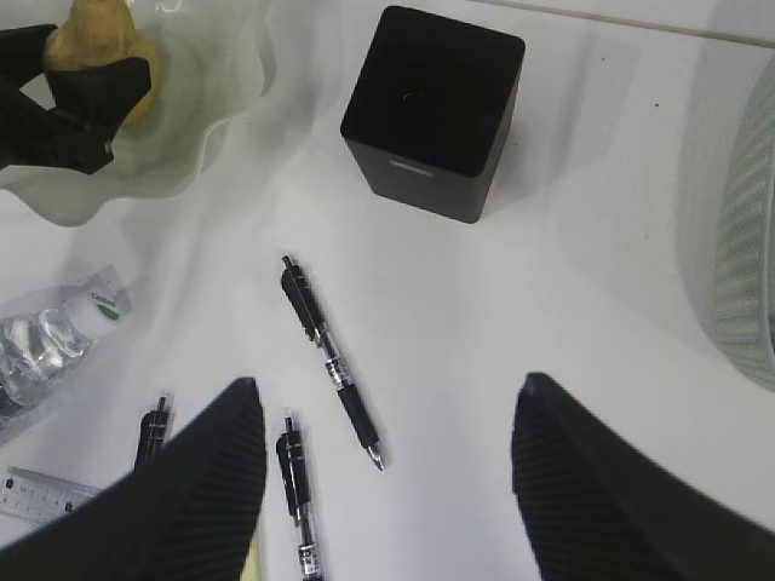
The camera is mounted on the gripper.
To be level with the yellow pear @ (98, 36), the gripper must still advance 27 centimetres.
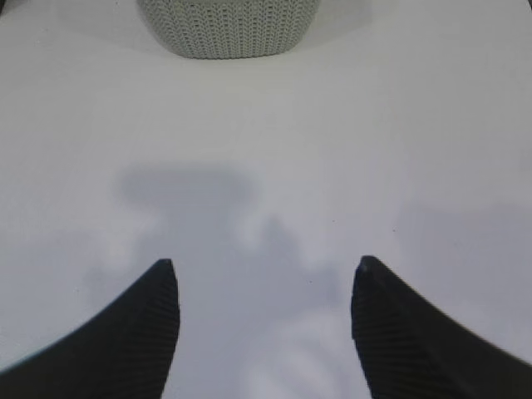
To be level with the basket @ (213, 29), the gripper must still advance 22 centimetres.
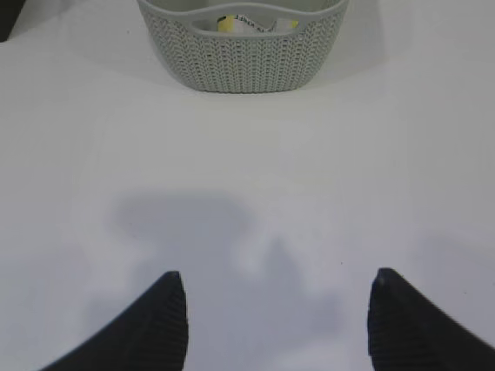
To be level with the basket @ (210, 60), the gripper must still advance 22 centimetres.
